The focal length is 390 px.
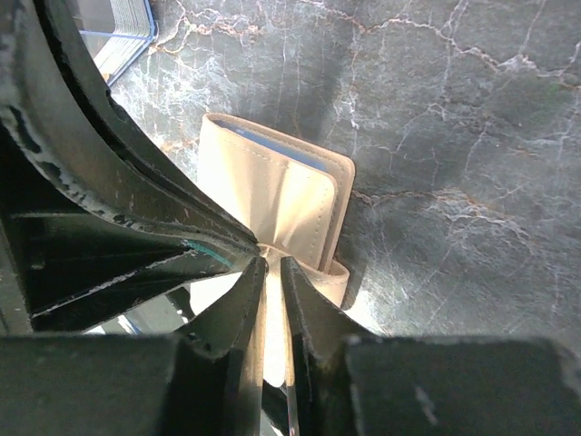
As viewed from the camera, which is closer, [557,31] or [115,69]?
[557,31]

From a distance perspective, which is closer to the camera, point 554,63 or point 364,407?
point 364,407

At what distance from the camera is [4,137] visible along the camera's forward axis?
6.5 centimetres

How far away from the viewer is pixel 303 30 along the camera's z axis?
0.475ft

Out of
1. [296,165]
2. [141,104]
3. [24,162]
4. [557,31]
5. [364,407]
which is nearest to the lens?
[364,407]

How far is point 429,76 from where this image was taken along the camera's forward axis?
4.64 inches

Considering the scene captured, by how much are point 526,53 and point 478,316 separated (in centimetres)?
7.6

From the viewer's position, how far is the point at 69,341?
33 millimetres

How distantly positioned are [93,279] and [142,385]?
9.0cm

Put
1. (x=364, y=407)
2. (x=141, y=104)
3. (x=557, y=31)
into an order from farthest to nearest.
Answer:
(x=141, y=104)
(x=557, y=31)
(x=364, y=407)

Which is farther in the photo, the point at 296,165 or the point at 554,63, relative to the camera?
the point at 296,165

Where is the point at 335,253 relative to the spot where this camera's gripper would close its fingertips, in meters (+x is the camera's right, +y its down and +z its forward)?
(0.024, -0.004, 0.006)

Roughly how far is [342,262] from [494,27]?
91 millimetres

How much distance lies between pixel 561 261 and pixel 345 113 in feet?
0.260

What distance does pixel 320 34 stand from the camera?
140mm

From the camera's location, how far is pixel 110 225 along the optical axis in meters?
0.104

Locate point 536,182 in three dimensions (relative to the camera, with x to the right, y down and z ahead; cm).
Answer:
(6.5, -0.9, 10.5)

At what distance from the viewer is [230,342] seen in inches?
2.78

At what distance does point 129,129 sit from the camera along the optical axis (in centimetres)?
10.0

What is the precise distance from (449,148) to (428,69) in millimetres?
24

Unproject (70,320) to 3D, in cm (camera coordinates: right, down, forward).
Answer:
(-6.7, 3.1, 11.7)

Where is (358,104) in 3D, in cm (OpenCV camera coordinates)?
(2.3, -3.9, 13.6)

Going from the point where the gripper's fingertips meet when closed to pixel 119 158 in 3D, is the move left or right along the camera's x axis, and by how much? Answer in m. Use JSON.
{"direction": "left", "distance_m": 0.033}

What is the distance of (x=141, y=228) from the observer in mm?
92

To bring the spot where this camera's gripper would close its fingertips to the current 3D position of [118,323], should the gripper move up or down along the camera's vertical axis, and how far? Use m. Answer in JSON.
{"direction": "down", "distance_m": 0.072}

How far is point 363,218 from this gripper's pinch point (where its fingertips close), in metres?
0.038

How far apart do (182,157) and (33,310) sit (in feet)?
0.435
